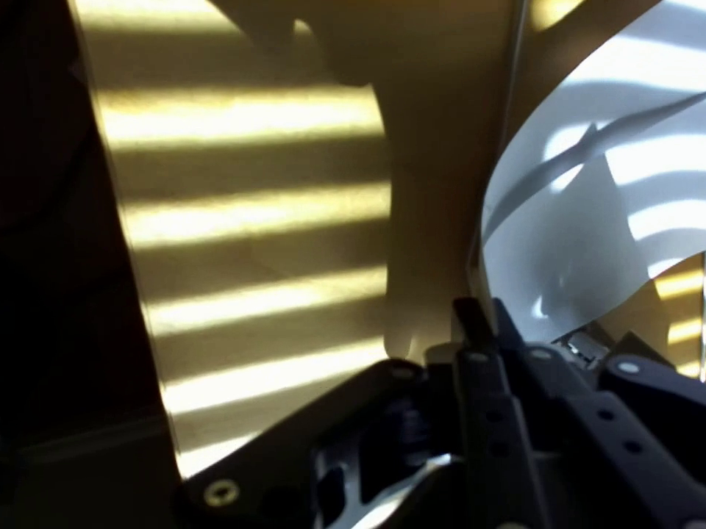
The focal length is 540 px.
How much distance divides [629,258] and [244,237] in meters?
0.16

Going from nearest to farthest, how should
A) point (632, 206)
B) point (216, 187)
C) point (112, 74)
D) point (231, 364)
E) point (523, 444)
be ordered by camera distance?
point (523, 444) → point (112, 74) → point (216, 187) → point (231, 364) → point (632, 206)

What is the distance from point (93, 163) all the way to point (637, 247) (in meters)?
0.82

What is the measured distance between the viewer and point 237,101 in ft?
0.49

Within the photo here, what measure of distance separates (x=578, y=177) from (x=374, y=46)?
90 mm

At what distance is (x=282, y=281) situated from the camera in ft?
0.58

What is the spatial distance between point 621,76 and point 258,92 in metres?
0.12

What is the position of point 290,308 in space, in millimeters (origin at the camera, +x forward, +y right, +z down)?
(184, -21, 15)

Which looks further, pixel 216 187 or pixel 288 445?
pixel 216 187

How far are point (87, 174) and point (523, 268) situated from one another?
2.667 ft

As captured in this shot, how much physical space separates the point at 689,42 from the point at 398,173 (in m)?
0.11

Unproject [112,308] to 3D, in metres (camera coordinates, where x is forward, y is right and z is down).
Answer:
(0.948, -0.409, 0.076)

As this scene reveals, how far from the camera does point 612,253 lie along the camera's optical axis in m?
0.21

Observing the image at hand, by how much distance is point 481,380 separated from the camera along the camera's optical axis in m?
0.11

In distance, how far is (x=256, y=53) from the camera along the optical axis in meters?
0.15

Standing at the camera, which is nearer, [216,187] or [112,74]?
[112,74]

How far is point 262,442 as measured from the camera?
0.322ft

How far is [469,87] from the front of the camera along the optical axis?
17.4 centimetres

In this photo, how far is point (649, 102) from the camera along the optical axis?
189 millimetres

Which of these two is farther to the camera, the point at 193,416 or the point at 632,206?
the point at 632,206

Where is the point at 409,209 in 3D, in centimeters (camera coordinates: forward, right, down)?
(18.4, 1.9, -1.9)

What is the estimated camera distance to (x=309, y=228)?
0.571 ft

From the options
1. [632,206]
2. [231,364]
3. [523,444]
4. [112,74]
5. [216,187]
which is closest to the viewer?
[523,444]
